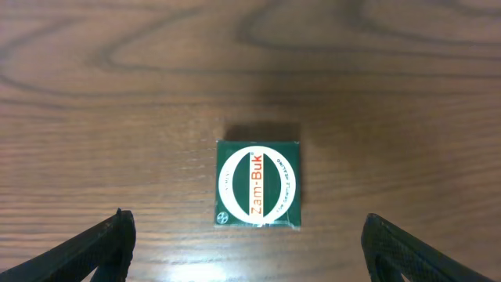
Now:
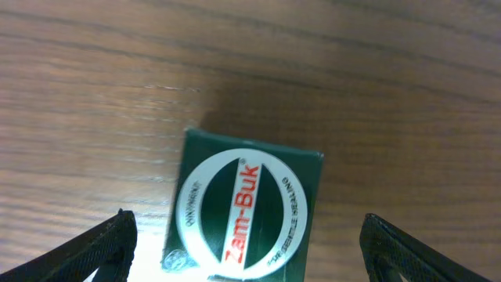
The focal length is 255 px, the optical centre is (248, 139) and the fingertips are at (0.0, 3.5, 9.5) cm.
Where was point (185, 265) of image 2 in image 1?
[229, 220]
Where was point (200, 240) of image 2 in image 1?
[235, 203]
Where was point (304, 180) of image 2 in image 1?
[289, 159]
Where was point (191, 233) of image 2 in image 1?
[229, 200]
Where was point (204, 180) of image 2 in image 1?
[232, 168]
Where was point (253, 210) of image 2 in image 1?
[263, 181]
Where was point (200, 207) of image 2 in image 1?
[231, 184]
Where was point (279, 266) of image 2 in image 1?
[284, 212]
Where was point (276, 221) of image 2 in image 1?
[277, 185]
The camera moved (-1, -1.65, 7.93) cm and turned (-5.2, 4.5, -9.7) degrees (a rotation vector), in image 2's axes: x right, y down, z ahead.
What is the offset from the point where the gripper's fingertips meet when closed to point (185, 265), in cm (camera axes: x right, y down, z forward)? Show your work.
Match in image 1: (229, 220)
Lens distortion: small
Without the rotation = (229, 220) rotated by (5.2, -4.5, 9.7) degrees = (198, 190)
Parallax in y = 190 - 265 = -75 px
Pixels from centre = 190 - 139 = 51 px
Depth = (focal length * move down - pixels from centre * move ahead) / parallax = (255 * (-1.65) - 51 * 7.93) / (-75) = (-420.75 - 404.43) / (-75) = -825.18 / (-75) = 11.0 cm
Right of the camera = (x - centre x) * depth / focal length = (185 - 248) * 11.0 / 255 = -2.7 cm
Down from the camera = (y - centre y) * depth / focal length = (265 - 139) * 11.0 / 255 = 5.4 cm
From the fingertips = (right, down, depth) - fingertips = (-2.7, 5.4, 11.0) - (0.0, 3.5, 9.5) = (-2.7, 1.9, 1.5) cm
Is that point where the fingertips would close? no
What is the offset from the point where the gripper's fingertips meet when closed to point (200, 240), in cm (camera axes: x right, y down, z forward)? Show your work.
Match in image 1: (235, 203)
Lens distortion: small
Without the rotation = (235, 203) rotated by (5.2, -4.5, 9.7) degrees = (207, 175)
Parallax in y = 175 - 240 = -65 px
Pixels from centre = 175 - 139 = 36 px
Depth = (focal length * move down - pixels from centre * move ahead) / parallax = (255 * (-1.65) - 36 * 7.93) / (-65) = (-420.75 - 285.48) / (-65) = -706.23 / (-65) = 10.9 cm
Right of the camera = (x - centre x) * depth / focal length = (200 - 248) * 10.9 / 255 = -2.1 cm
Down from the camera = (y - centre y) * depth / focal length = (240 - 139) * 10.9 / 255 = 4.3 cm
From the fingertips = (right, down, depth) - fingertips = (-2.1, 4.3, 10.9) - (0.0, 3.5, 9.5) = (-2.1, 0.8, 1.4) cm
Is that point where the fingertips would close? maybe
